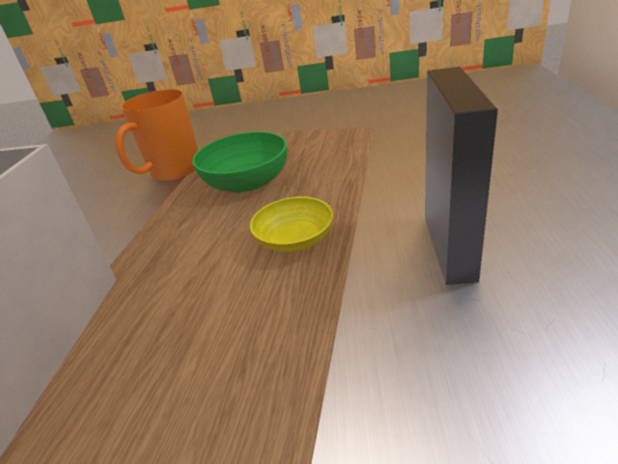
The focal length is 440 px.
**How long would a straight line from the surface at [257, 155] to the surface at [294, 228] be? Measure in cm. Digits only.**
19

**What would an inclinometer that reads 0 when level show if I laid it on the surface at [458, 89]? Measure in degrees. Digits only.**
0

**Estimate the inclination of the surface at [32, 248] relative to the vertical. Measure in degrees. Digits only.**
0

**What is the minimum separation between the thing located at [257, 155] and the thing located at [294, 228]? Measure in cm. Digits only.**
6

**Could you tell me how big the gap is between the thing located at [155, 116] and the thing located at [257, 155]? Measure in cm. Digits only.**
4

